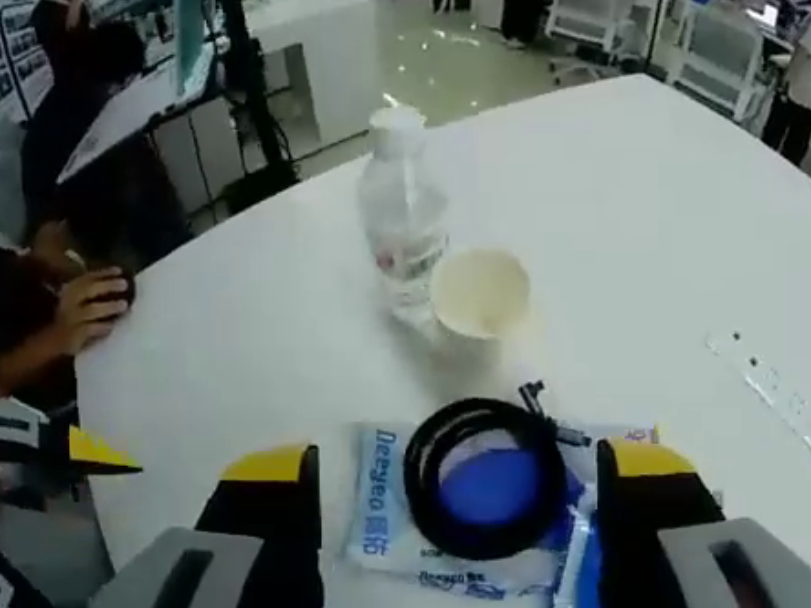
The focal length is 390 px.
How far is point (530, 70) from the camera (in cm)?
255.9
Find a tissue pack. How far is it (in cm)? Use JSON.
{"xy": [395, 523], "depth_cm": 21.4}
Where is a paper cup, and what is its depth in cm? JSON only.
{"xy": [481, 291], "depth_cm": 24.4}
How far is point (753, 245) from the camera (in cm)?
38.7
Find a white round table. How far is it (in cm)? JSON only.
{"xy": [744, 216], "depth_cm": 42.3}
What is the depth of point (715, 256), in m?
0.37
